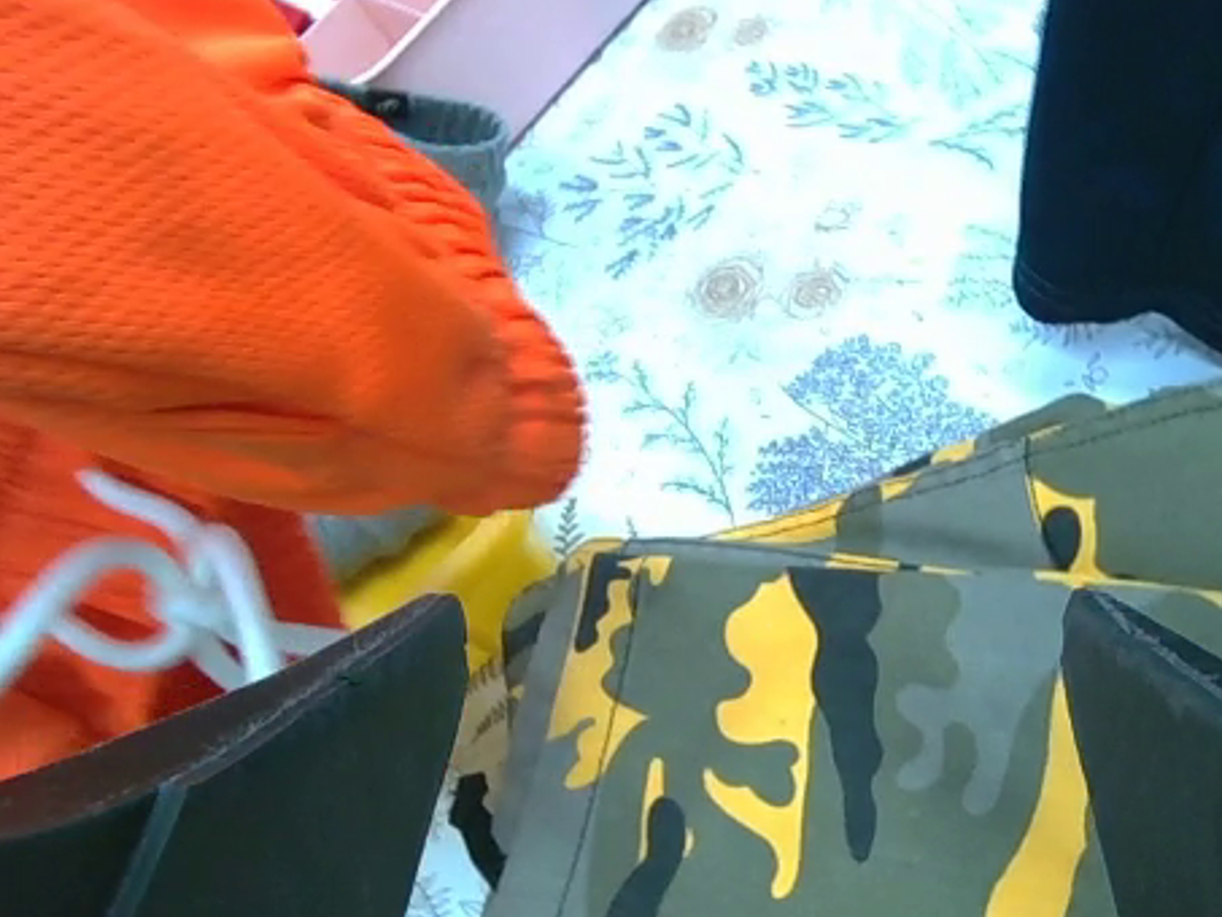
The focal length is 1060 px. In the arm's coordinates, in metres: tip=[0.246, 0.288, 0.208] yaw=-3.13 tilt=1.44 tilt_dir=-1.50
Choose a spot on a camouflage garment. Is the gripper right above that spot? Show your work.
Camouflage garment: at (805, 888)
Spot straight below the gripper: (992, 849)
Gap right in the image: about -0.050 m
Gap up in the image: about -0.006 m
Image right, in the arm's axes = (cos(yaw), sin(yaw)) = (cos(-3.13), sin(-3.13)) = (-1.000, -0.012)
Image up, in the arm's axes = (-sin(yaw), cos(yaw)) = (0.012, -1.000)
Move = gap right * image right + gap up * image up = -0.050 * (-1.000, -0.012) + (-0.006) * (0.012, -1.000) = (0.050, 0.007) m
New position = tip + move = (0.246, 0.288) + (0.050, 0.007) = (0.296, 0.295) m
Length of the move = sqrt(0.050^2 + 0.007^2) = 0.050 m
Lined up (within 0.02 m)? 0.050 >= 0.02, so no
